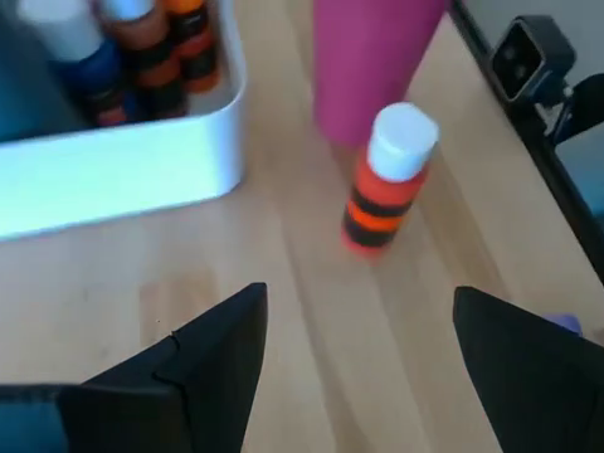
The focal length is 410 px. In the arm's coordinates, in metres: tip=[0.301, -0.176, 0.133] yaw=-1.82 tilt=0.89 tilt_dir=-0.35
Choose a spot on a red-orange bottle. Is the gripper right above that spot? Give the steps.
Red-orange bottle: at (391, 164)
Spot straight below the gripper: (316, 384)
Gap right in the image ≈ 0.021 m
Gap up in the image ≈ 0.070 m
Image right, in the arm's axes = (cos(yaw), sin(yaw)) = (cos(-1.82), sin(-1.82)) = (-0.247, -0.969)
Image up, in the arm's axes = (-sin(yaw), cos(yaw)) = (0.969, -0.247)
Move = gap right × image right + gap up × image up = 0.021 × (-0.247, -0.969) + 0.070 × (0.969, -0.247) = (0.063, -0.038) m
New position = tip + move = (0.301, -0.176) + (0.063, -0.038) = (0.364, -0.214) m
Distance to move = √(0.063² + (-0.038)²) = 0.074 m
Lined up (within 0.02 m)? 0.074 ≥ 0.02, so no
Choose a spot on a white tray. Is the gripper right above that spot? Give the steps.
White tray: at (14, 189)
Spot straight below the gripper: (316, 384)
Gap right in the image ≈ -0.153 m
Gap up in the image ≈ 0.079 m
Image right, in the arm's axes = (cos(yaw), sin(yaw)) = (cos(-1.82), sin(-1.82)) = (-0.247, -0.969)
Image up, in the arm's axes = (-sin(yaw), cos(yaw)) = (0.969, -0.247)
Move = gap right × image right + gap up × image up = -0.153 × (-0.247, -0.969) + 0.079 × (0.969, -0.247) = (0.114, 0.129) m
New position = tip + move = (0.301, -0.176) + (0.114, 0.129) = (0.415, -0.047) m
Distance to move = √(0.114² + 0.129²) = 0.172 m
Lined up (within 0.02 m)? 0.172 ≥ 0.02, so no
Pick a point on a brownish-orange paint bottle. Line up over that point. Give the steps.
Brownish-orange paint bottle: at (190, 35)
Spot straight below the gripper: (316, 384)
Gap right in the image ≈ -0.085 m
Gap up in the image ≈ 0.189 m
Image right, in the arm's axes = (cos(yaw), sin(yaw)) = (cos(-1.82), sin(-1.82)) = (-0.247, -0.969)
Image up, in the arm's axes = (-sin(yaw), cos(yaw)) = (0.969, -0.247)
Move = gap right × image right + gap up × image up = -0.085 × (-0.247, -0.969) + 0.189 × (0.969, -0.247) = (0.204, 0.036) m
New position = tip + move = (0.301, -0.176) + (0.204, 0.036) = (0.505, -0.140) m
Distance to move = √(0.204² + 0.036²) = 0.207 m
Lined up before moving (within 0.02 m)? 0.207 ≥ 0.02, so no
